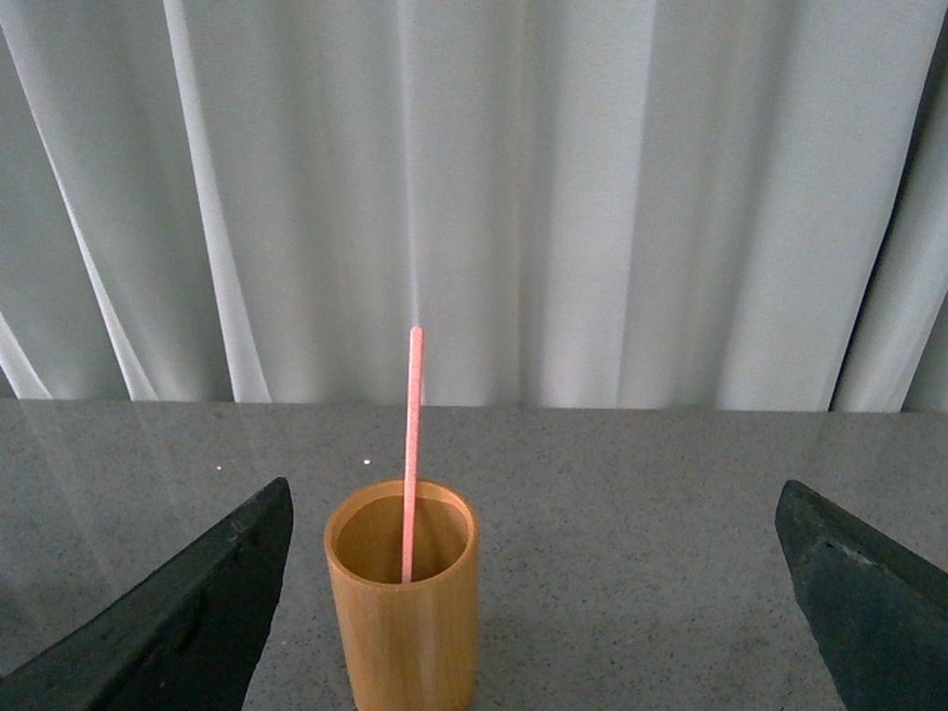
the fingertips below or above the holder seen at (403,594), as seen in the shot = above
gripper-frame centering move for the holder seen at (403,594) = left: 1.7 inches / down: 6.6 inches
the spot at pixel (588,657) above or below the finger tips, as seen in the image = below
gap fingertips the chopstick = 9.5 inches
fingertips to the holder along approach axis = 4.4 inches
